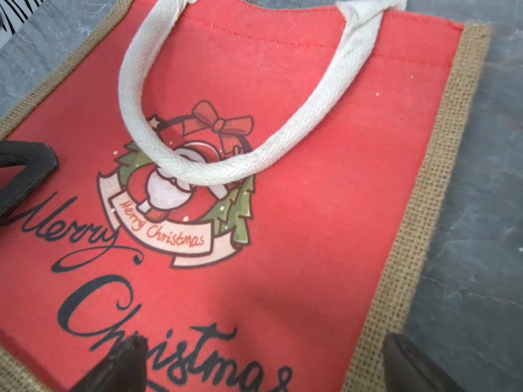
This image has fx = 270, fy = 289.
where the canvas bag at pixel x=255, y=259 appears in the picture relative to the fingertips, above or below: above
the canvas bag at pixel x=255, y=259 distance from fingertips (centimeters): 5.3
